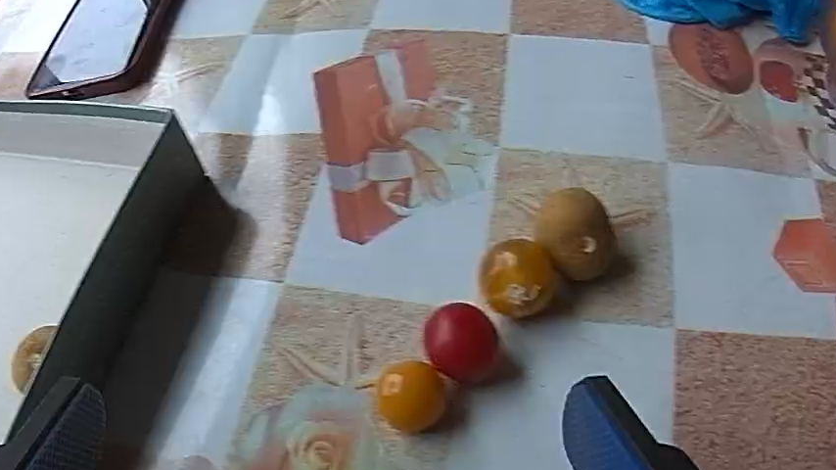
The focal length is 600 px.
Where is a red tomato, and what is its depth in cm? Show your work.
Location: (460, 340)
Edge pixels: (461, 303), (461, 380)
Apparent span = 380 - 303 = 77 px
True span: about 2.1 cm
Depth = focal length * true span / apparent span = 600 * 2.1 / 77 = 16.4 cm
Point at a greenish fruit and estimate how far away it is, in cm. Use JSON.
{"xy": [580, 232], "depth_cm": 16.5}
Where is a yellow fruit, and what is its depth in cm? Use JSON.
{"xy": [411, 394], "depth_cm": 15.4}
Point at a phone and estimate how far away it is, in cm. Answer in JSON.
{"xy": [117, 12], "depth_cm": 32.4}
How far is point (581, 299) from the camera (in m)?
0.175
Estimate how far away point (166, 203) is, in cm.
21.6
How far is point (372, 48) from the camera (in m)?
0.262
